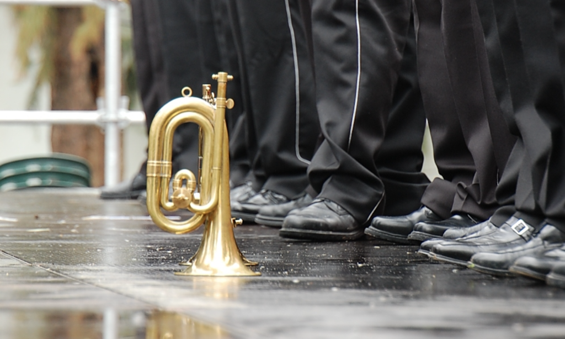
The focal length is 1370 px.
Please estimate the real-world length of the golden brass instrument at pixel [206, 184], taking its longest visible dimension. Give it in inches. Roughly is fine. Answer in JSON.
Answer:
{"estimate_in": 12}
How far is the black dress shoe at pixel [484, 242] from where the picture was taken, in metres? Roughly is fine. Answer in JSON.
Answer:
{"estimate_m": 2.46}
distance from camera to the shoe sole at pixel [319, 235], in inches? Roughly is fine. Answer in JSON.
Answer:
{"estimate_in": 115}
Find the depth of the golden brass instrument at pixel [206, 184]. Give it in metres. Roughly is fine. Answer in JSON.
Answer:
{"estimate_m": 2.34}
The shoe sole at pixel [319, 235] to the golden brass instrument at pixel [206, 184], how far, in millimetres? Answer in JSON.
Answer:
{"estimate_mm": 634}
